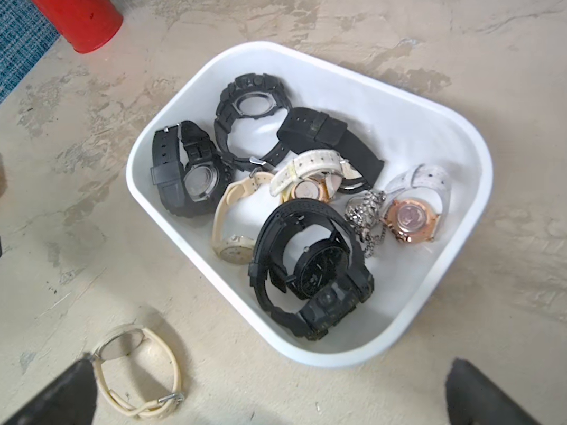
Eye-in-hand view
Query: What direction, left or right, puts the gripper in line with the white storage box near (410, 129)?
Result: right
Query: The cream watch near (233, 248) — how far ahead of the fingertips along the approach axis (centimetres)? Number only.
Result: 16.0
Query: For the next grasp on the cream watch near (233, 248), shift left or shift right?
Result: left
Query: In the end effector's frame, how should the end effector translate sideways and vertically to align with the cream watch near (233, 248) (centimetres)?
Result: 3.1 left, 7.5 down
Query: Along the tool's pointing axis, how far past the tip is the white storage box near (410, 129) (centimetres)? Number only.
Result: 17.7
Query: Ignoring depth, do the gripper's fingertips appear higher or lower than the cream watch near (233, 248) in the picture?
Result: lower
